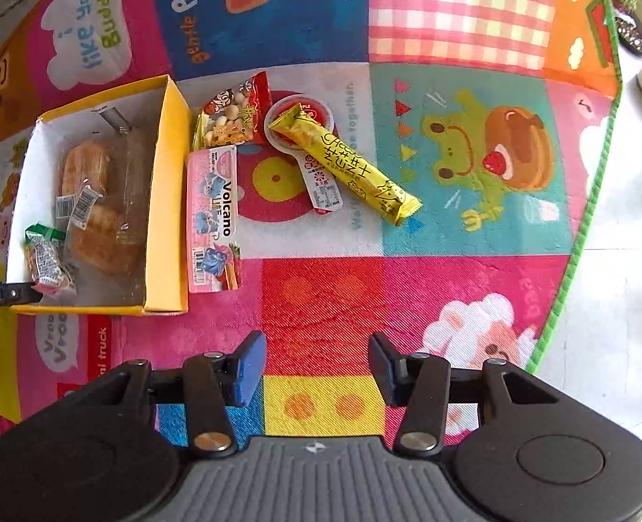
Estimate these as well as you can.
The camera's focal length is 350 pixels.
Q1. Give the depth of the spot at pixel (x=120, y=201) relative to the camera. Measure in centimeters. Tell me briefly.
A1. Roughly 26.5 centimeters.

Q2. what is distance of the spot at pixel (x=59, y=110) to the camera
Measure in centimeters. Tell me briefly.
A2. Close to 23.9 centimeters.

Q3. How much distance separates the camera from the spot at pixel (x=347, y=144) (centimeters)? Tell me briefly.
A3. I'd say 30.1 centimeters.

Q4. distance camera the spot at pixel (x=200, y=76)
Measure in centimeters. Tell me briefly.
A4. Approximately 30.9 centimeters.

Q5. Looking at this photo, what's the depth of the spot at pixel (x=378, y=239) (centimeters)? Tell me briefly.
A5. The depth is 28.6 centimeters.

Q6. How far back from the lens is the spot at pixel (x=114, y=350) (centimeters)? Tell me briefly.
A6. 27.9 centimeters.

